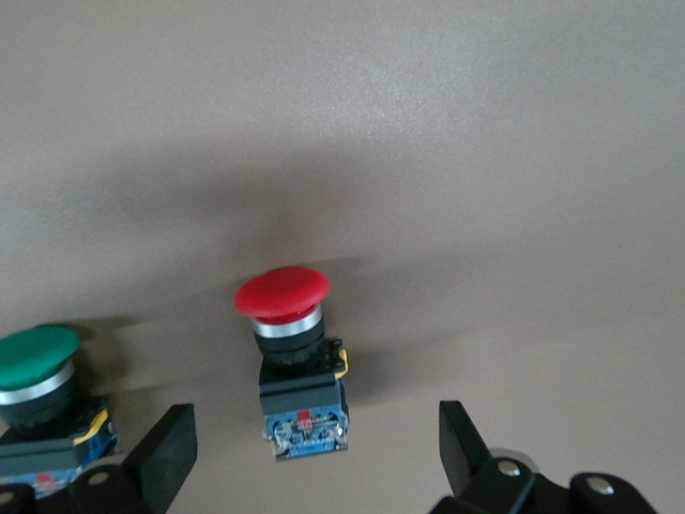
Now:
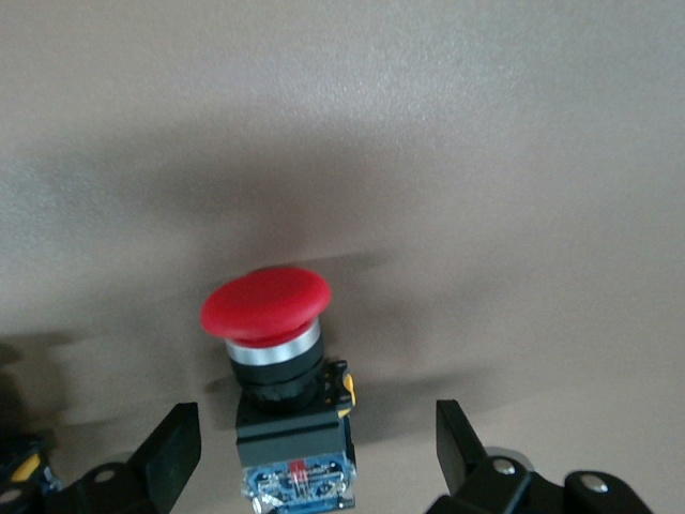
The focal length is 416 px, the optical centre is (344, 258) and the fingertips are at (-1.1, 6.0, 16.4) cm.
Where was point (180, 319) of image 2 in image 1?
[215, 307]
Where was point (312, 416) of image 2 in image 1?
[316, 377]
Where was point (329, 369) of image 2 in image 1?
[328, 346]
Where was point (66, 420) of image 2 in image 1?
[126, 385]
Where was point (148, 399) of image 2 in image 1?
[188, 369]
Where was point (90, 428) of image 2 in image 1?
[143, 393]
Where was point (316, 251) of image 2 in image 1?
[319, 254]
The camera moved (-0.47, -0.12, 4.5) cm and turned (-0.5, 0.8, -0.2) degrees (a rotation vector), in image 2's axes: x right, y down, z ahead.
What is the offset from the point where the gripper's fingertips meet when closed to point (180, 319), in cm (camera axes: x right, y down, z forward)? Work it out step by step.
Match in image 1: (215, 307)
Lens distortion: small
With the camera's turn undone = (215, 307) rotated by (0.5, -0.8, 0.2) degrees = (209, 303)
Parallax in x = 209 - 180 = 29 px
Pixels from centre = 209 - 344 = -135 px
Depth = (focal length * move right - pixels from centre * move ahead) / parallax = (416 * (-0.47) - (-135) * 4.5) / 29 = (-195.52 - (-607.5)) / 29 = 411.98 / 29 = 14.2 cm
Right of the camera = (x - centre x) * depth / focal length = (180 - 344) * 14.2 / 416 = -5.6 cm
Down from the camera = (y - centre y) * depth / focal length = (319 - 258) * 14.2 / 416 = 2.1 cm
Offset = (right, down, depth) - fingertips = (-5.6, 2.1, 14.2) - (-1.1, 6.0, 16.4) = (-4.5, -3.9, -2.2) cm
Between the fingers? no
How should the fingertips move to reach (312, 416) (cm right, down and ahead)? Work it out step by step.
Match in image 1: (316, 377)
Lens distortion: small
With the camera's turn undone = (316, 377) rotated by (0.5, -0.8, 0.2) degrees = (310, 373)
Parallax in y = 373 - 416 = -43 px
Pixels from centre = 373 - 258 = 115 px
Depth = (focal length * move down - pixels from centre * move ahead) / parallax = (416 * (-0.12) - 115 * 4.5) / (-43) = (-49.92 - 517.5) / (-43) = -567.42 / (-43) = 13.2 cm
Right of the camera = (x - centre x) * depth / focal length = (312 - 344) * 13.2 / 416 = -1.0 cm
Down from the camera = (y - centre y) * depth / focal length = (416 - 258) * 13.2 / 416 = 5.0 cm
Offset = (right, down, depth) - fingertips = (-1.0, 5.0, 13.2) - (-1.1, 6.0, 16.4) = (0.1, -1.0, -3.2) cm
Between the fingers? maybe
